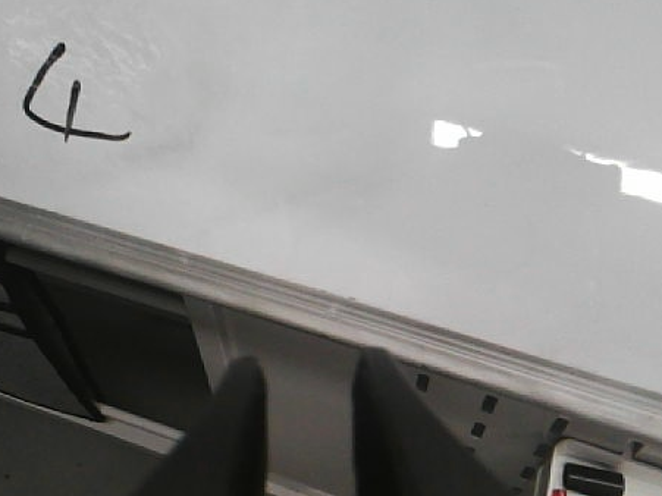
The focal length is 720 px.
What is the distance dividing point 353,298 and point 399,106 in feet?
0.282

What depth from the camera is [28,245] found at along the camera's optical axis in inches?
13.77

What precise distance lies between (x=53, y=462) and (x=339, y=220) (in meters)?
0.992

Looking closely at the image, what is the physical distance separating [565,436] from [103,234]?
0.286m

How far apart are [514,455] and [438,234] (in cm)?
23.5

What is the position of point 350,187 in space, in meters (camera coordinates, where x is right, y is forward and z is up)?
(0.008, 0.306, 0.026)

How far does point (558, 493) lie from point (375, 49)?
0.921 feet

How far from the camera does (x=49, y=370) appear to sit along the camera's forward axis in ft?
2.020

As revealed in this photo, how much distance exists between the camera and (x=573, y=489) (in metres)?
0.424

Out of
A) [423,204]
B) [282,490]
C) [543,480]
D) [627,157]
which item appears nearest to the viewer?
[627,157]

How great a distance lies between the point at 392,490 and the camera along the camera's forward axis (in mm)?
81

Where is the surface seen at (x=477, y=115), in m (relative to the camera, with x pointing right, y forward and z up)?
(0.059, 0.286, 0.053)

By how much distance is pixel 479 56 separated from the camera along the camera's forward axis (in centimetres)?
28.1

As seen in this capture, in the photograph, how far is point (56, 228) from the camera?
1.135 feet

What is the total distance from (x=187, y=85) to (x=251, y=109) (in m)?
0.032

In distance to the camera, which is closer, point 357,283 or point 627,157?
point 627,157

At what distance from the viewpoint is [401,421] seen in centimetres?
9.1

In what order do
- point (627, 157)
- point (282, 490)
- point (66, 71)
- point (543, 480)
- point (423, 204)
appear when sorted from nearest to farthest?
1. point (627, 157)
2. point (423, 204)
3. point (66, 71)
4. point (543, 480)
5. point (282, 490)

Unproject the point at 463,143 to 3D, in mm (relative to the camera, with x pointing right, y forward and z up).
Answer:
(53, 290, 42)

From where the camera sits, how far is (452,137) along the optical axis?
29.1 centimetres

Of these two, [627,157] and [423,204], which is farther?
[423,204]

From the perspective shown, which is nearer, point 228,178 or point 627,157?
point 627,157

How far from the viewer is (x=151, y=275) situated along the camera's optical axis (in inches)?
13.20
